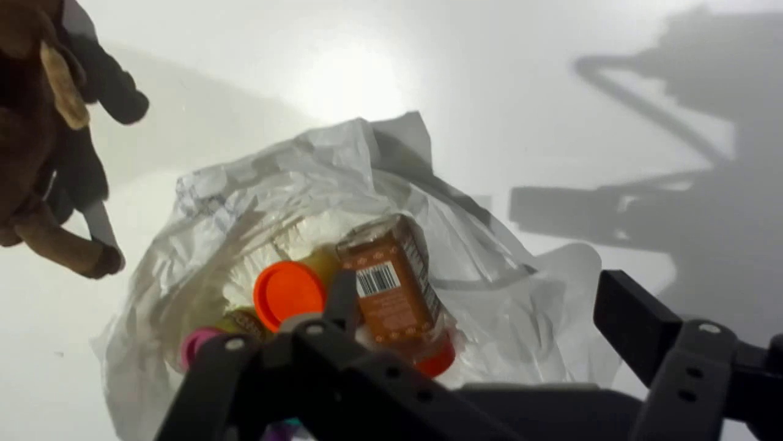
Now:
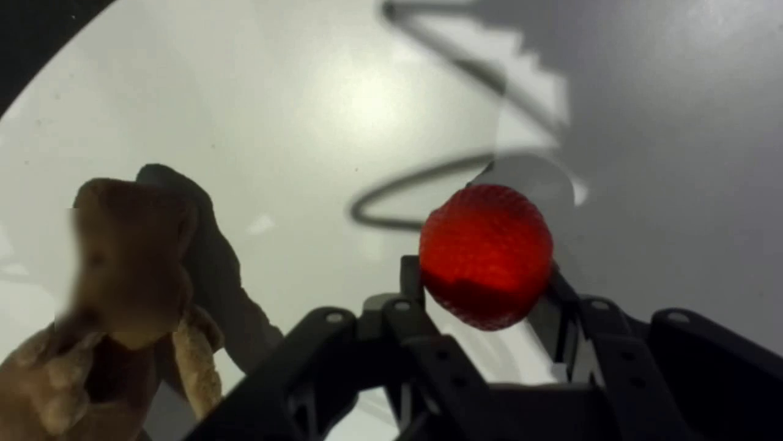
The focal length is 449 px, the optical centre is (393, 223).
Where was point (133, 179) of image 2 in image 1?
out of view
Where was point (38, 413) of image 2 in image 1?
out of view
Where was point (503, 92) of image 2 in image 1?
out of view
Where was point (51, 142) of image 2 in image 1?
out of view
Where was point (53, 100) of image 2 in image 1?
out of view
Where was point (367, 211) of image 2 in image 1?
out of view
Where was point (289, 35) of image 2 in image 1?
out of view
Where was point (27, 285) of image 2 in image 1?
out of view
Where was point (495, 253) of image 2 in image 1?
out of view
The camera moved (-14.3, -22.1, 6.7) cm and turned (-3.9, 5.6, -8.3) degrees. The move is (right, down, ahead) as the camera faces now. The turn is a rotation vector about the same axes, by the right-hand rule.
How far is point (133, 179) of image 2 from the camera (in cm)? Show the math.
In image 1: out of view, so can't triangulate
Depth ≈ 22.7 cm
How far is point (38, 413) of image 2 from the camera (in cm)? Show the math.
In image 1: out of view, so can't triangulate
Depth ≈ 16.8 cm
